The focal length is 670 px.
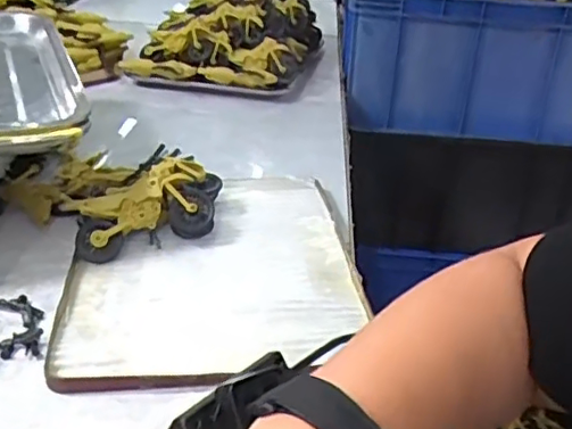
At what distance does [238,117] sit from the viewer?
923 mm

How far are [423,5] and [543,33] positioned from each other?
0.21 meters

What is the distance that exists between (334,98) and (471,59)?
25.7 cm

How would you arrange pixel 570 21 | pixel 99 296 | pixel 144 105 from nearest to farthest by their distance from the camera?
1. pixel 99 296
2. pixel 144 105
3. pixel 570 21

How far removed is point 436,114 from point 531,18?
0.21 metres

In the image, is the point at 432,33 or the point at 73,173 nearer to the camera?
the point at 73,173

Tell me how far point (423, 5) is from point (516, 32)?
0.16 meters

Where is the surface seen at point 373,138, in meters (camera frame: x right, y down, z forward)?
(0.148, -0.129, 1.137)

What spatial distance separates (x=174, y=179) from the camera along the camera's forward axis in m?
0.61

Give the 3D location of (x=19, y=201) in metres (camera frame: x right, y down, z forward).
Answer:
(-0.260, -0.012, 0.665)

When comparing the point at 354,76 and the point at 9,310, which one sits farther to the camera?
the point at 354,76

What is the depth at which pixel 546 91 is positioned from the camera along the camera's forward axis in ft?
3.70

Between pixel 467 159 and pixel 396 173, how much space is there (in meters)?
0.13

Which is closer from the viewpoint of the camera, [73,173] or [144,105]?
[73,173]

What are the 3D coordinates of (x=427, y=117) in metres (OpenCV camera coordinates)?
(0.236, -0.162, 1.124)

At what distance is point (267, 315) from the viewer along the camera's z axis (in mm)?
525

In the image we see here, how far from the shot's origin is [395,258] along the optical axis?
1.24 metres

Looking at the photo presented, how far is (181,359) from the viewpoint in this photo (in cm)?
47.1

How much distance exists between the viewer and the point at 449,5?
3.401 feet

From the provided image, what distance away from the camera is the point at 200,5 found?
3.509 ft

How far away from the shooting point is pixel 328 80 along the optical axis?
1080mm

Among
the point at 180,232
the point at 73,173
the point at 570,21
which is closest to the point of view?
the point at 180,232

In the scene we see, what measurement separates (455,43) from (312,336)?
2.385ft
